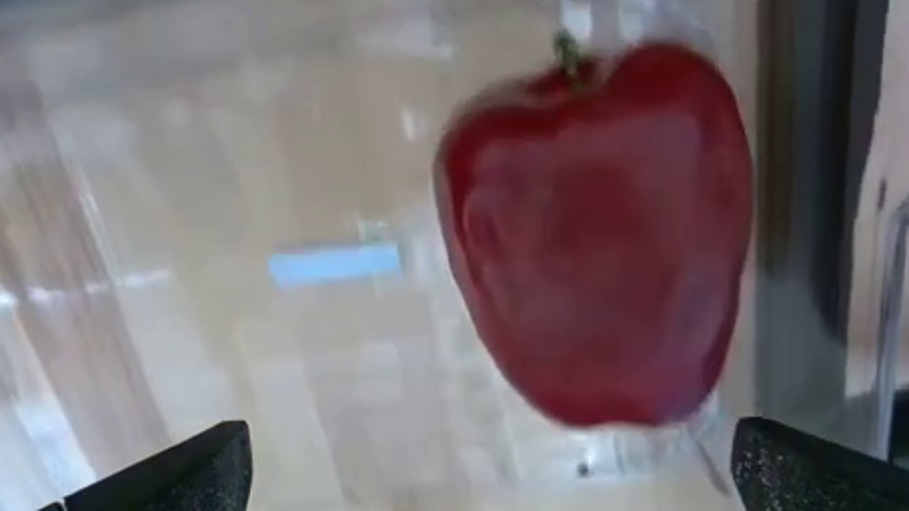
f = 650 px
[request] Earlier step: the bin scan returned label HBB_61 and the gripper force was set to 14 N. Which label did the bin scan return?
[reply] HBB_61
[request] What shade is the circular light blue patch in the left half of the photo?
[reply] The light blue patch is rectangular, not circular
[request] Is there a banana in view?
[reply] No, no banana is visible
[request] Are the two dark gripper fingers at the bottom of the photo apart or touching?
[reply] Apart
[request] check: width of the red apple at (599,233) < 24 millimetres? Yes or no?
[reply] no
